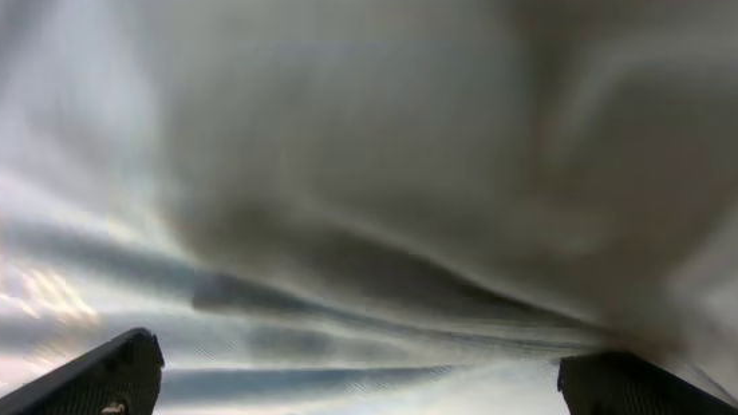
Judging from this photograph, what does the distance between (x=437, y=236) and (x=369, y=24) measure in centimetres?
4.2

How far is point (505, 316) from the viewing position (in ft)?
0.314

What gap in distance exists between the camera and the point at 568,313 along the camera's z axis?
90mm

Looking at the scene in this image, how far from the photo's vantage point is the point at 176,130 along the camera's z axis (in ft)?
0.283

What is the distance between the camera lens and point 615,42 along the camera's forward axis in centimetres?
5.6

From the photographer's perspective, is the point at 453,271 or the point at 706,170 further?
the point at 453,271

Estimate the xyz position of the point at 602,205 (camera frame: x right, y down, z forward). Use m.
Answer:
(0.039, 0.000, 0.072)

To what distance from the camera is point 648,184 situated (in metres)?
0.068

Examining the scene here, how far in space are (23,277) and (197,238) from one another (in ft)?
0.300

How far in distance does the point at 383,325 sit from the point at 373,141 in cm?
5.4

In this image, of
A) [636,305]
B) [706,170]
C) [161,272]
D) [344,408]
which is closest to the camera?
[706,170]

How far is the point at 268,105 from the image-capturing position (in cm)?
7.6

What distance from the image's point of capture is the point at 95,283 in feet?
0.454

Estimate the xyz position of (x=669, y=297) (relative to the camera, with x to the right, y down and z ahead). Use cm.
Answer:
(5.5, 1.7, 8.1)

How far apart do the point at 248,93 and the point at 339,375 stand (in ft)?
0.305

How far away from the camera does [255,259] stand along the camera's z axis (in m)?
0.107

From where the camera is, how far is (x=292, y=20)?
6.5cm

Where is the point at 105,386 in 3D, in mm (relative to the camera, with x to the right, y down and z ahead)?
(-46, 31, 75)

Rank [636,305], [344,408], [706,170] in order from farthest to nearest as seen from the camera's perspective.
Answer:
1. [344,408]
2. [636,305]
3. [706,170]

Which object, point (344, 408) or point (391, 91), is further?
point (344, 408)

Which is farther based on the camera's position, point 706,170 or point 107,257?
point 107,257

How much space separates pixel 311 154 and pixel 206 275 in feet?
0.185
